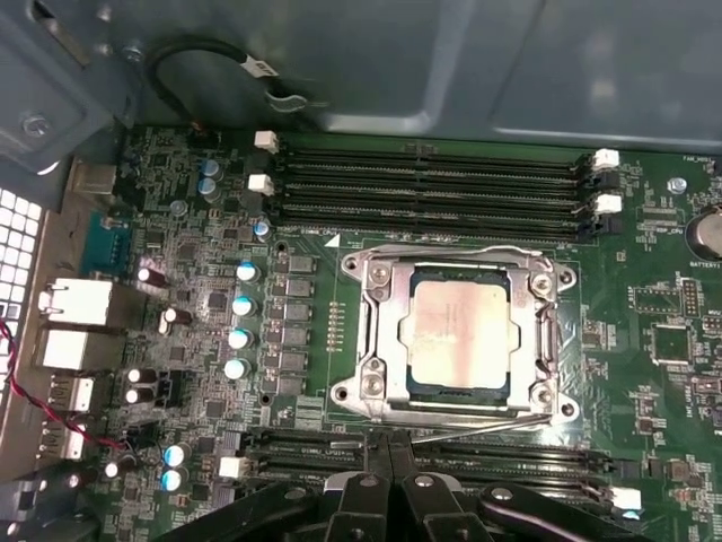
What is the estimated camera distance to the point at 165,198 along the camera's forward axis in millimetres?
207

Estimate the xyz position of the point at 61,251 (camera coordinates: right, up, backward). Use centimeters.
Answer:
(-11.9, 1.0, -17.7)

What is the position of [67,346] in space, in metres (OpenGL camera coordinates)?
(-0.110, -0.026, -0.167)

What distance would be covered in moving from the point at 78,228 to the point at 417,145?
15.2 centimetres

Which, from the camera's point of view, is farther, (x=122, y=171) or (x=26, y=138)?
(x=122, y=171)

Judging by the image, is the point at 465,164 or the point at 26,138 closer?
the point at 26,138

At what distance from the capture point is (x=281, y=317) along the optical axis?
0.194 m

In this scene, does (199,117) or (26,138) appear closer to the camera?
(26,138)

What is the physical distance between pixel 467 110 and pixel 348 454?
0.151 metres

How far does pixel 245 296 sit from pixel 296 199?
4.9 cm

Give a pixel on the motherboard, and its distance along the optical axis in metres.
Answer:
[204,340], 0.194 metres

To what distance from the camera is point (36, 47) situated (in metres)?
0.127

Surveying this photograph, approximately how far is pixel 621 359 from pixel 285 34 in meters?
0.185

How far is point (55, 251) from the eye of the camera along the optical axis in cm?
17.4

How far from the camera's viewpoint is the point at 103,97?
0.157 m

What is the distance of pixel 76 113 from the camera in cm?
14.9

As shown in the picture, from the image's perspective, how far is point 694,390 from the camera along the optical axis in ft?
0.609

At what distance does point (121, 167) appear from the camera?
205 mm
